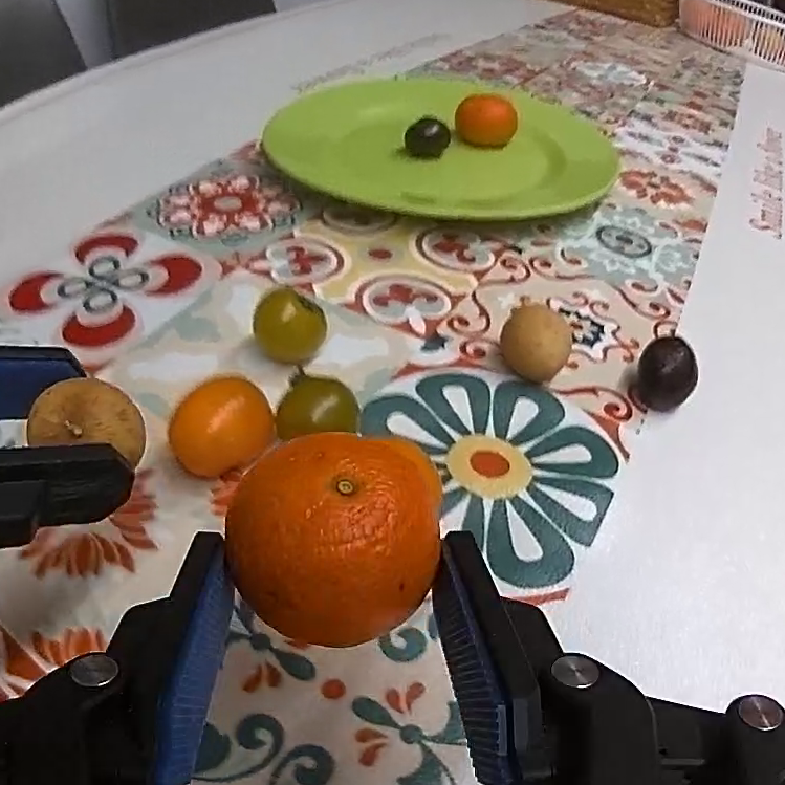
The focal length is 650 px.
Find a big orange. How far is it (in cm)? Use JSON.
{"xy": [332, 525], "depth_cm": 10.7}
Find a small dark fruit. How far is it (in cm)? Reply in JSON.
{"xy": [664, 384], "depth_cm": 22.2}
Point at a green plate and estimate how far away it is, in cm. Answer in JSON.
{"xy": [338, 143], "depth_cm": 39.8}
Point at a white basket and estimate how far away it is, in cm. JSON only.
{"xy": [751, 28], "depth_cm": 71.8}
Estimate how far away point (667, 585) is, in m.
0.176
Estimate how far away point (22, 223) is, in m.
0.352
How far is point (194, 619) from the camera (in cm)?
9.3
